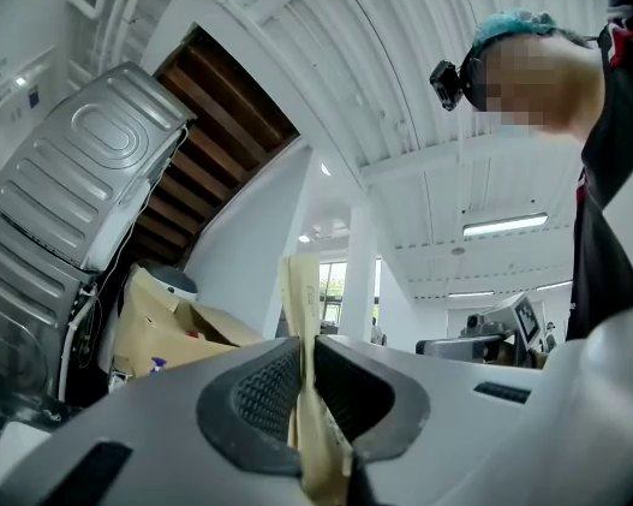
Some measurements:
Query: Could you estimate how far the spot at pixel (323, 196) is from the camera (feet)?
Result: 8.3
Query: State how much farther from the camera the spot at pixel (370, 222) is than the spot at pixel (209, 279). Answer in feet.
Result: 1.4
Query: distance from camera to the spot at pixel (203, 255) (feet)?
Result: 6.0
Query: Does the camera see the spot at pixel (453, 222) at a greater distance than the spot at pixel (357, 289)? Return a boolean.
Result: true
